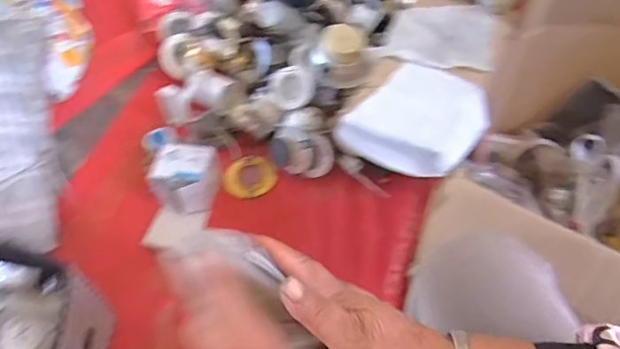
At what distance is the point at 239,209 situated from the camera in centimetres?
103.6

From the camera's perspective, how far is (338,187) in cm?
107.5

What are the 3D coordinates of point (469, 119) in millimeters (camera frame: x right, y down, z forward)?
(199, -69, 666)

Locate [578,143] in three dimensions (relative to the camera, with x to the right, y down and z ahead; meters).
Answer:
(0.450, -0.053, 0.895)

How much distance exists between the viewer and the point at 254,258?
361mm

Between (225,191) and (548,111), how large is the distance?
619 mm

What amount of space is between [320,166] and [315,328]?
2.467 feet

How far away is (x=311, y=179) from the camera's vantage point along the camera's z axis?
109.6cm

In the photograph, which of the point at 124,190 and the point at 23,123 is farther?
the point at 124,190

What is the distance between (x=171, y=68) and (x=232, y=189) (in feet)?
1.154

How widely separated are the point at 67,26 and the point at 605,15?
1.124 metres

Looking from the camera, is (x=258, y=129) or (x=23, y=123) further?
(x=258, y=129)

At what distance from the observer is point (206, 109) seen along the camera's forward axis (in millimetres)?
1144

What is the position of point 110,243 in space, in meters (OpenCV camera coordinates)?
(-0.396, 0.136, 1.061)

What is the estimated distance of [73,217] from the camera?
102.3 centimetres

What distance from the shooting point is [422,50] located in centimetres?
76.4

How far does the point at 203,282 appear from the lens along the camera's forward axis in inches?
13.67

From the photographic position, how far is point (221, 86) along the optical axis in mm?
1136

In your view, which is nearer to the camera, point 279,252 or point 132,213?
point 279,252

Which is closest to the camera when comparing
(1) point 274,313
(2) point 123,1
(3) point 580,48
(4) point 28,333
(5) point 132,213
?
(1) point 274,313

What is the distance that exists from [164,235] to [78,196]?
0.658ft

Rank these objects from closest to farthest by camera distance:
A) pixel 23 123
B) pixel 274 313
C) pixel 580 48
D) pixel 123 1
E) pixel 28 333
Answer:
pixel 274 313
pixel 28 333
pixel 580 48
pixel 23 123
pixel 123 1

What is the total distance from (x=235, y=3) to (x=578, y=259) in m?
1.026
